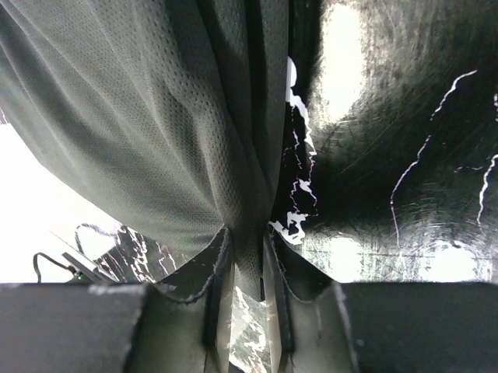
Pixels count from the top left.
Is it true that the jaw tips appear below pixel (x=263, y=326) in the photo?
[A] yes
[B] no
B
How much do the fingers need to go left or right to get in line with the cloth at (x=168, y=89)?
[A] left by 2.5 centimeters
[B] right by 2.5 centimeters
A
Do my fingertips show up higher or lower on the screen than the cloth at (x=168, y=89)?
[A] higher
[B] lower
B
